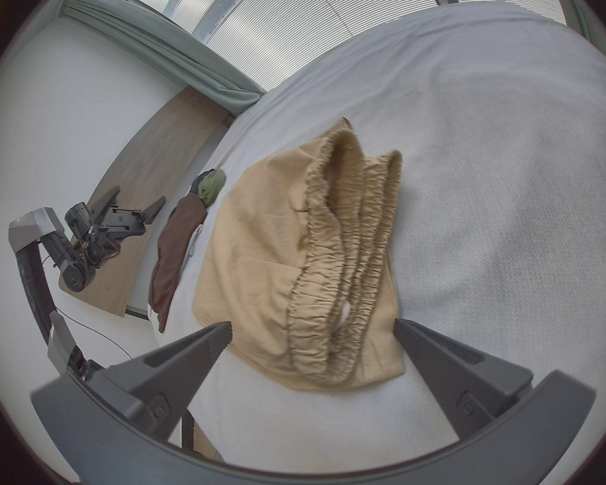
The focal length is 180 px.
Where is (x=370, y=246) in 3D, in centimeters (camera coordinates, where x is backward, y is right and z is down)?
(-10.5, 4.1, 0.3)

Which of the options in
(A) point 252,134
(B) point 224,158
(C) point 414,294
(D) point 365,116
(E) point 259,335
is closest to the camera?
(C) point 414,294

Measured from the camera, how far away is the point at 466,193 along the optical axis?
8.3cm

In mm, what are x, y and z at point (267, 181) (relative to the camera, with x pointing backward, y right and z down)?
(-179, -38, -64)

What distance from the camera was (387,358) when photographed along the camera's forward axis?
0.083 meters

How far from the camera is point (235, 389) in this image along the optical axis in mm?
145

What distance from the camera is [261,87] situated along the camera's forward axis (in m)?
0.974

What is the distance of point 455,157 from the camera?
0.306 ft

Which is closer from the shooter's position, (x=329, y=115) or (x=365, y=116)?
(x=365, y=116)

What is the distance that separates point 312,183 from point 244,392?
195 mm

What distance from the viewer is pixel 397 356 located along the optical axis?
3.15 inches

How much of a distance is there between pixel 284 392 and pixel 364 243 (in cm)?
12.7

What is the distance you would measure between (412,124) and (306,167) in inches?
4.34

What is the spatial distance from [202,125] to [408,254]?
56.20 inches

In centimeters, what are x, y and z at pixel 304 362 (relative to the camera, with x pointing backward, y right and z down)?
(-9.1, 0.0, 6.9)

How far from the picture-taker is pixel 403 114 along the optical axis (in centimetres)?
14.0

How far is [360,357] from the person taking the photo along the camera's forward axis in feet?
0.302

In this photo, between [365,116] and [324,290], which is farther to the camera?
[365,116]

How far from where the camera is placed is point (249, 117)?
76.3 centimetres

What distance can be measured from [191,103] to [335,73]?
1.181 meters

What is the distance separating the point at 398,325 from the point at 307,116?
0.352 meters

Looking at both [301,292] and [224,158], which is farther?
[224,158]

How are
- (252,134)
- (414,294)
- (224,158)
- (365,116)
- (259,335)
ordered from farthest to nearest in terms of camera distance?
(224,158) > (252,134) > (365,116) > (259,335) > (414,294)
